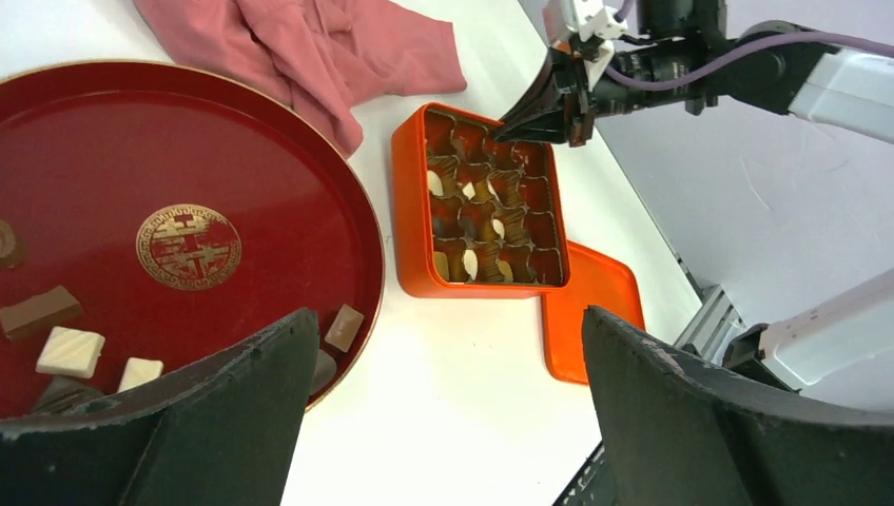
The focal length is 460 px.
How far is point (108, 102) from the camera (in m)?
0.346
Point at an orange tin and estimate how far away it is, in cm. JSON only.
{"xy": [479, 226], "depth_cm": 48.6}
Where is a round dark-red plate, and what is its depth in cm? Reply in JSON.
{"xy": [188, 210], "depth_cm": 35.1}
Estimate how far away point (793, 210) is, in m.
0.718
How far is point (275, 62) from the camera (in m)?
0.417
